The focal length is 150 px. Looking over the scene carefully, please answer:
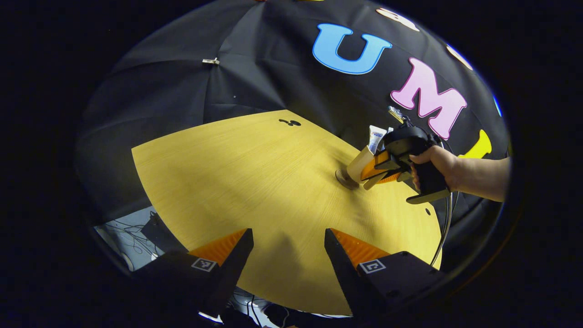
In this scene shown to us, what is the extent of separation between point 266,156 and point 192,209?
0.229 m

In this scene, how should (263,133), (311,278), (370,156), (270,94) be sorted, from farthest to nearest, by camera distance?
(270,94) > (263,133) > (370,156) > (311,278)

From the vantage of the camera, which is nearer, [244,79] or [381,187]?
[381,187]

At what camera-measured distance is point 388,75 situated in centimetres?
37.6

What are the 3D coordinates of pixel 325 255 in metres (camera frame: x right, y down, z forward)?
(0.058, 0.169, 0.203)

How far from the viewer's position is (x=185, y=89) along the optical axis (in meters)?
0.471

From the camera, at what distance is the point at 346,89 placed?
1.733 ft

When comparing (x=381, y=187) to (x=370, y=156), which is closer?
(x=370, y=156)

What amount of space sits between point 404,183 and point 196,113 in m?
1.228

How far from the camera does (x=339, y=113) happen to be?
0.629 meters

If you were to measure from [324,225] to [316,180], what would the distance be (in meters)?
0.140

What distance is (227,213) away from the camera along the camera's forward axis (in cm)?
20.5

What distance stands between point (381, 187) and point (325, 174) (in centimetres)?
29.3

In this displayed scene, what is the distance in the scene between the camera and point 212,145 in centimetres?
31.4

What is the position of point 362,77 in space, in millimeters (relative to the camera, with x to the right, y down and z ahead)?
(297, -432, 448)

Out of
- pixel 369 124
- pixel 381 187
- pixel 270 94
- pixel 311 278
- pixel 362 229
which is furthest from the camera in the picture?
pixel 270 94

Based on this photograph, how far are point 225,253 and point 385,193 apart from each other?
55.9 cm

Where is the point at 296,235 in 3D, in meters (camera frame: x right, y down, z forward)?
(0.007, 0.127, 0.220)

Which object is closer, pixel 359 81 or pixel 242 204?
pixel 242 204

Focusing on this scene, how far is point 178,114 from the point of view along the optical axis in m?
0.528

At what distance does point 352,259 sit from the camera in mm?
82

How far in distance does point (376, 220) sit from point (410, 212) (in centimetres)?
30.0

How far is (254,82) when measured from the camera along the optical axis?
2.070 feet
